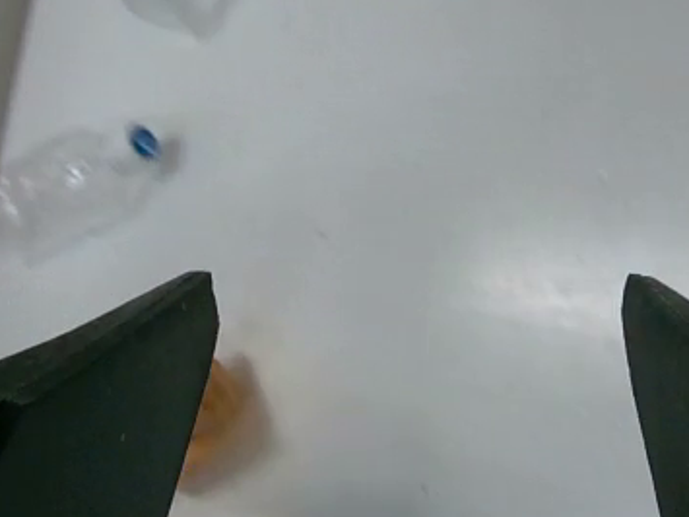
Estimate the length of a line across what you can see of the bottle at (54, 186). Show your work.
Real size ≈ 7.7 cm
Edges: (36, 149), (81, 238)
Size in the image = √((81 - 36)² + (238 - 149)²) = 100 px
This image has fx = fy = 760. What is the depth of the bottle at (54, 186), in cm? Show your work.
Distance from the camera = focal length × real size / size in the image = 760 × 7.7 / 100 = 58.5 cm
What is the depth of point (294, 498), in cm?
42.9
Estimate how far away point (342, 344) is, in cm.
43.0
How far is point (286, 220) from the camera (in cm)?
47.5
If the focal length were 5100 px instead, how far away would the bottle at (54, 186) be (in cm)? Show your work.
Distance from the camera = focal length × real size / size in the image = 5100 × 7.7 / 100 = 392.7 cm
